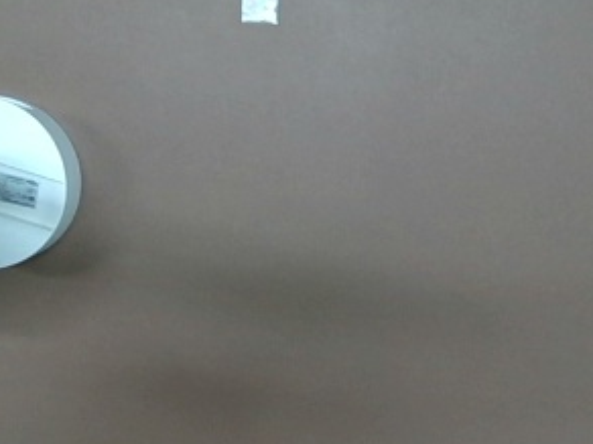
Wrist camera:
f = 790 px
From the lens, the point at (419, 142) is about 54.8 centimeters away.
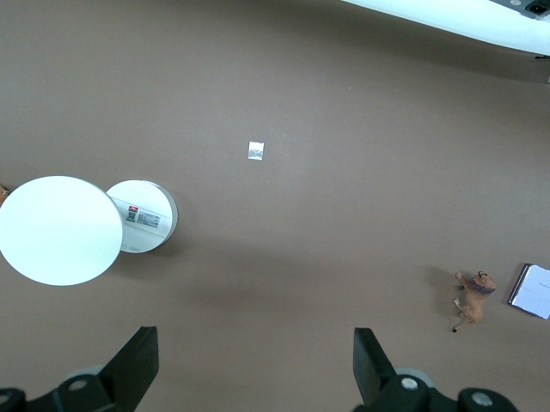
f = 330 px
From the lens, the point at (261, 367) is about 59.7 centimeters away.
